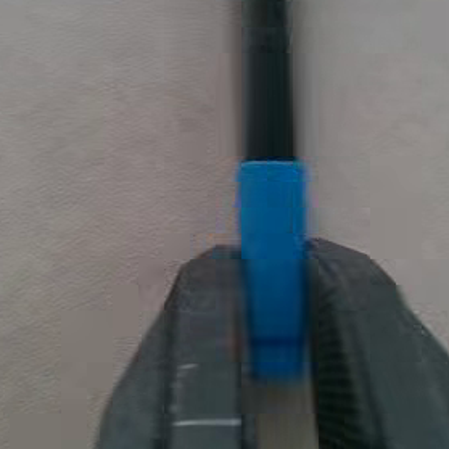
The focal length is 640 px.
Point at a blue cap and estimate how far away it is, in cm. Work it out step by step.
Position in the image: (271, 269)
Endpoints: (270, 159), (279, 378)
Span in pixels = √((279 - 270)² + (378 - 159)²) = 219 px
Physical span ≈ 3.4 cm
Depth = focal length · physical span / span in pixels = 640 · 3.4 / 219 = 9.9 cm
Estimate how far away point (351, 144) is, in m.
0.106
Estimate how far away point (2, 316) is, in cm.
9.8
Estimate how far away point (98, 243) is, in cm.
10.1
